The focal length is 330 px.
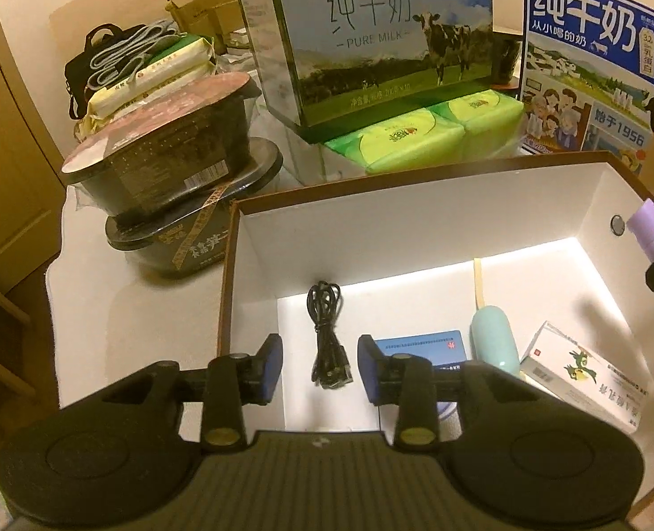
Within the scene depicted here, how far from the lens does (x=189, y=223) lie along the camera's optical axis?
0.978ft

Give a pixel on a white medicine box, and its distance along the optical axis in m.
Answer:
[583, 379], 0.186 m

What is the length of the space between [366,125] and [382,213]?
0.126 metres

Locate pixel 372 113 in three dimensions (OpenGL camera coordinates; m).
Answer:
(0.046, 0.152, -0.308)

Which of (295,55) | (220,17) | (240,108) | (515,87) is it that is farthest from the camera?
(220,17)

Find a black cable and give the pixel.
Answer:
(326, 334)

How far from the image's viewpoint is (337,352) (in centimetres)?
24.7

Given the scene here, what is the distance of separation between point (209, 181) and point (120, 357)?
0.203 m

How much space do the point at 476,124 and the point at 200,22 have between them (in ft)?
3.349

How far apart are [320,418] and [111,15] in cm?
139.8

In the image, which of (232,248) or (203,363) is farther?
(203,363)

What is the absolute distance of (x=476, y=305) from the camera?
0.274m

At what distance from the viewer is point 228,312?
172mm

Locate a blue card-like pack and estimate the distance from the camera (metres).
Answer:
(423, 345), 0.217 metres

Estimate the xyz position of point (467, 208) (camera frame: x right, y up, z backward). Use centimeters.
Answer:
(11.3, 4.6, -24.8)

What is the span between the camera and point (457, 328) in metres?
0.265

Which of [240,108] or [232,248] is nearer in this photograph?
[232,248]

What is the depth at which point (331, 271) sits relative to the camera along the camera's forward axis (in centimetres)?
28.6

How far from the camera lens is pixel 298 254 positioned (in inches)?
10.35

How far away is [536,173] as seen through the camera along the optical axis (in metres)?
0.227
